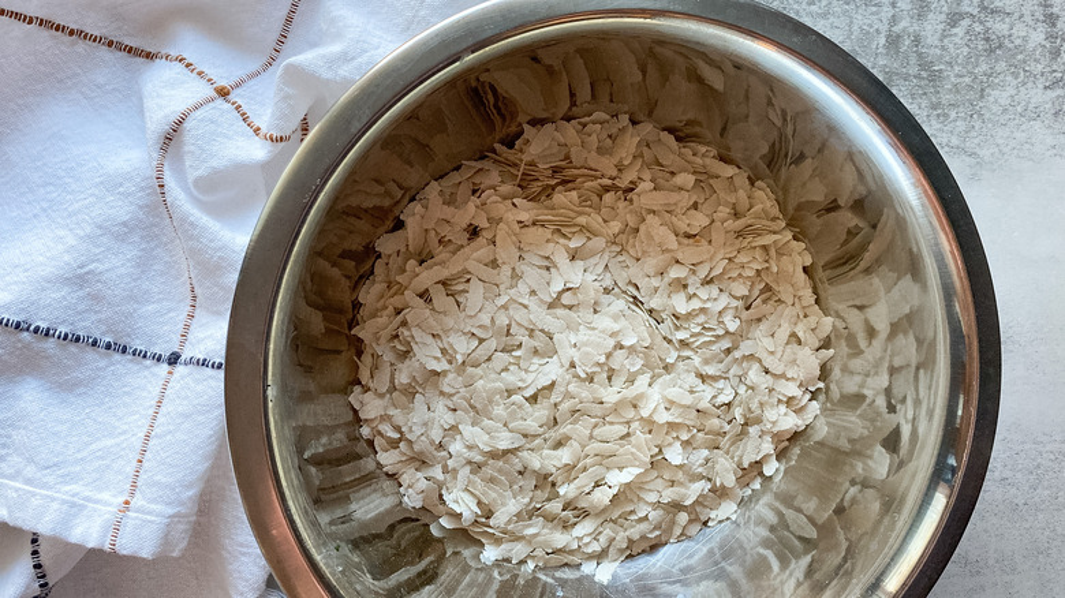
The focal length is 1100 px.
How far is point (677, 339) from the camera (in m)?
0.307
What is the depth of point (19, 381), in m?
0.293
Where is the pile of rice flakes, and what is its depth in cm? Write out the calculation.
Position in the image: (589, 343)
Edges: (367, 437), (806, 249)
Size in the image = √((806 − 367)² + (437 − 249)²) = 478 px
Physical size ≈ 13.2 cm
Distance = focal length × physical size / size in the image = 1100 × 13.2 / 478 = 30.4 cm
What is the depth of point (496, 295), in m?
0.307
